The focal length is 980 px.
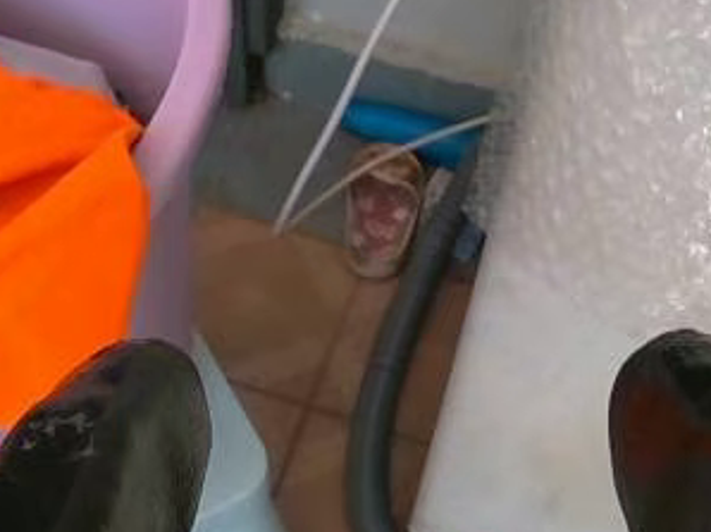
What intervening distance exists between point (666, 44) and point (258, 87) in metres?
0.849

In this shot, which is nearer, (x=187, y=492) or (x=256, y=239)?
(x=187, y=492)

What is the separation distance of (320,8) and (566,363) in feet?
2.230

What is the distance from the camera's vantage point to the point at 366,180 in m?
1.028

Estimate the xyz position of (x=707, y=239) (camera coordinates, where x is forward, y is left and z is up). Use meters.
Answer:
(0.339, -0.123, 0.009)

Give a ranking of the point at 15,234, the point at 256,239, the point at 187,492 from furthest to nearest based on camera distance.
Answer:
the point at 256,239
the point at 15,234
the point at 187,492

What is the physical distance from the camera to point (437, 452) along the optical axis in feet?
2.117

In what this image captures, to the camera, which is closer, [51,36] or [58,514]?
[58,514]

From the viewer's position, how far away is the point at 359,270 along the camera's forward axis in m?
0.999

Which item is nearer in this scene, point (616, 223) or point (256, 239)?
point (616, 223)

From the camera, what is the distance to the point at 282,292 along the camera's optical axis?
978 mm

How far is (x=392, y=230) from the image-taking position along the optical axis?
1.005m

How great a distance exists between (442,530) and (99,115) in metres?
0.480

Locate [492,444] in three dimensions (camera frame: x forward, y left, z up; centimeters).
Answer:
(58.4, -8.4, -10.9)

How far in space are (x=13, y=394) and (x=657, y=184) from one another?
21.9 centimetres

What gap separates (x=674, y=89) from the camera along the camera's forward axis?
306mm

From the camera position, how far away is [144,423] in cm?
8.0

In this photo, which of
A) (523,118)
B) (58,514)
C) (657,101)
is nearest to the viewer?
(58,514)

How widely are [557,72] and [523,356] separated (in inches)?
7.39

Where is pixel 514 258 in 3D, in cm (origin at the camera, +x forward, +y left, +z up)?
(41.6, -6.8, 0.3)

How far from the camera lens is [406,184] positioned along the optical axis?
1.018m

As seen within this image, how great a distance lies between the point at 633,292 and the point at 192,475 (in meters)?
0.307

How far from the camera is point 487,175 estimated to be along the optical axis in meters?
0.404
